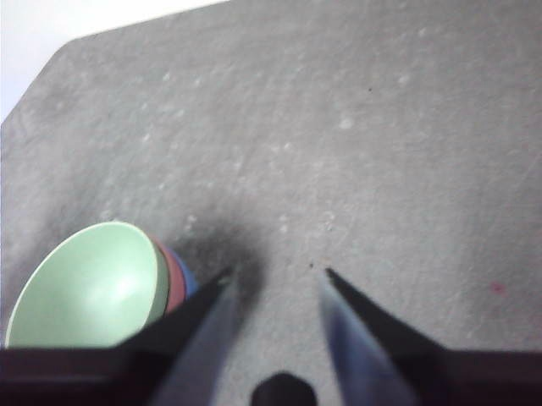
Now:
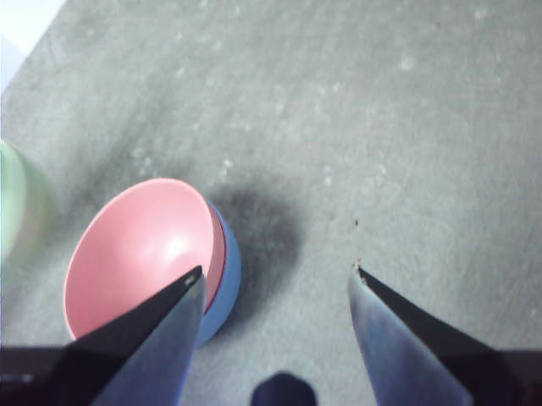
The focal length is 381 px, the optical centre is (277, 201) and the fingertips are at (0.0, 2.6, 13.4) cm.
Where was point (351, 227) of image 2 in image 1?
[306, 269]
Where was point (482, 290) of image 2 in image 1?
[423, 318]
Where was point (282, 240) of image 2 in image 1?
[244, 287]
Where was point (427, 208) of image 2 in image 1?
[371, 248]
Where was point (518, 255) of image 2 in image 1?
[452, 283]
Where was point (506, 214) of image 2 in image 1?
[438, 248]
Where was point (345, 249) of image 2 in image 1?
[302, 290]
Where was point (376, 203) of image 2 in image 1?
[327, 246]
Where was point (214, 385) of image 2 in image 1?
out of view
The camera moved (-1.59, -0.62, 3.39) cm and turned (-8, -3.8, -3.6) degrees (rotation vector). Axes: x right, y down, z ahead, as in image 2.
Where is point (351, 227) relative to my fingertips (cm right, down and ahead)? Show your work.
In image 1: (306, 269)
Lens distortion: small
Without the rotation = (306, 269) rotated by (8, 3.8, 3.6) degrees = (328, 218)
Parallax in x = 328 - 351 = -23 px
Pixels from centre = 328 - 277 = 51 px
Depth = (focal length · move right - pixels from centre · move ahead) / parallax = (381 · (-1.59) - 51 · 3.39) / (-23) = (-605.79 - 172.89) / (-23) = -778.68 / (-23) = 33.9 cm
Right of the camera = (x - centre x) · depth / focal length = (351 - 277) · 33.9 / 381 = 6.6 cm
Down from the camera = (y - centre y) · depth / focal length = (227 - 201) · 33.9 / 381 = 2.3 cm
From the fingertips = (right, down, depth) - fingertips = (6.6, 2.3, 33.9) - (0.0, 2.6, 13.4) = (6.6, -0.3, 20.5) cm
Between the fingers? no
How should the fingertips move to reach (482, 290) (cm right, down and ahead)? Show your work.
In image 1: (423, 318)
Lens distortion: small
Without the rotation = (423, 318) rotated by (8, 3.8, 3.6) degrees = (441, 274)
Parallax in x = 441 - 482 = -41 px
Pixels from centre = 441 - 277 = 164 px
Depth = (focal length · move right - pixels from centre · move ahead) / parallax = (381 · (-1.59) - 164 · 3.39) / (-41) = (-605.79 - 555.96) / (-41) = -1161.75 / (-41) = 28.3 cm
Right of the camera = (x - centre x) · depth / focal length = (482 - 277) · 28.3 / 381 = 15.2 cm
Down from the camera = (y - centre y) · depth / focal length = (290 - 201) · 28.3 / 381 = 6.6 cm
From the fingertips = (right, down, depth) - fingertips = (15.2, 6.6, 28.3) - (0.0, 2.6, 13.4) = (15.2, 4.0, 14.9) cm
Between the fingers? no
